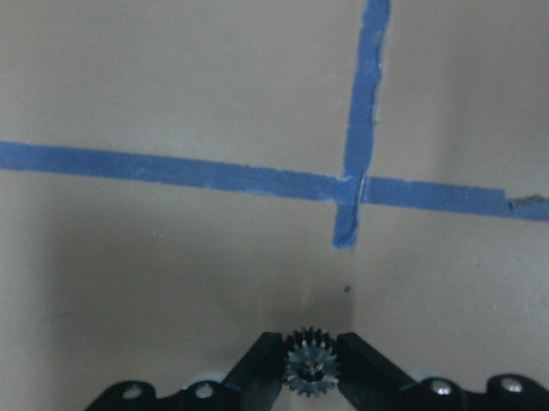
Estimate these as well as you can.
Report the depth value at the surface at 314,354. 13.6 cm.
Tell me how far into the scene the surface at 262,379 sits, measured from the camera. 12.6 cm.
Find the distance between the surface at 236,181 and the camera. 14.5 cm.
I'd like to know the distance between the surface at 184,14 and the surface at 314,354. 12.6 cm.
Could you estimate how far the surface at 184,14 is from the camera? 13.7 cm.
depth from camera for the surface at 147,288 15.2 cm.
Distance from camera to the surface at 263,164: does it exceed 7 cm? Yes.
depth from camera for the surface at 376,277 15.0 cm.
